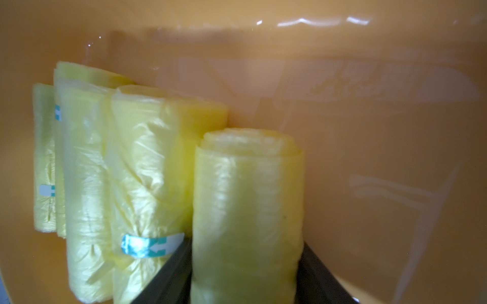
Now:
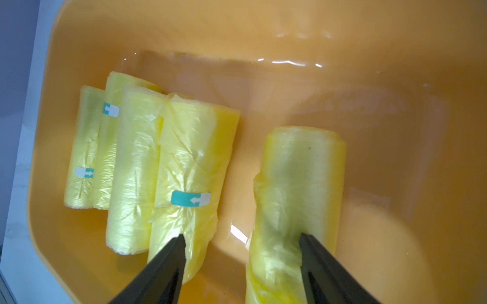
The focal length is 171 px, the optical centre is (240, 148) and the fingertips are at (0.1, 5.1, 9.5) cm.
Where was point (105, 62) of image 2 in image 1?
[64, 52]
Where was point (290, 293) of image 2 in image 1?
out of view
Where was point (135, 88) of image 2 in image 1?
[70, 83]
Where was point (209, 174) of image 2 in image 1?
[176, 207]
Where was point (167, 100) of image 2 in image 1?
[109, 98]
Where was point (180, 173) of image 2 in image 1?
[130, 210]
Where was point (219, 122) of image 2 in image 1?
[186, 126]
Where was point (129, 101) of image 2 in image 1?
[63, 103]
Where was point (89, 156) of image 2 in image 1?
[52, 171]
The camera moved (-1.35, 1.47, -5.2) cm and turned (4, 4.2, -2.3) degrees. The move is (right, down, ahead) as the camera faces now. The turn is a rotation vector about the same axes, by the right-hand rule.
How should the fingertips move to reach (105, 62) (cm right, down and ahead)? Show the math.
Same point in image 1: (64, 52)
Lens distortion: small
With the camera's turn undone = (64, 52) rotated by (-4, -4.2, 2.3) degrees = (48, 53)
Disparity in x = 48 - 105 = -57 px
Pixels from centre = 48 - 240 = -192 px
Depth = (focal length · move right - pixels from centre · move ahead) / disparity = (171 · (-1.35) - (-192) · (-5.2)) / (-57) = (-230.85 - 998.4) / (-57) = -1229.25 / (-57) = 21.6 cm
Right of the camera ≈ -17.2 cm
Down from the camera ≈ -10.1 cm
From the fingertips = (right, down, depth) - fingertips = (-17.2, -10.1, 21.6) - (0.1, 5.1, 9.5) = (-17.3, -15.2, 12.1) cm
Is that point where the fingertips would close? no
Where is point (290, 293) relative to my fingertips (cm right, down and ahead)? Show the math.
Same point in image 1: out of view, so can't triangulate
Depth by eye ≈ 9.4 cm
Right of the camera ≈ 2.8 cm
Down from the camera ≈ 7.4 cm
From the fingertips = (right, down, depth) - fingertips = (2.8, 7.4, 9.4) - (0.1, 5.1, 9.5) = (2.7, 2.3, -0.1) cm
Is that point where the fingertips would close? no
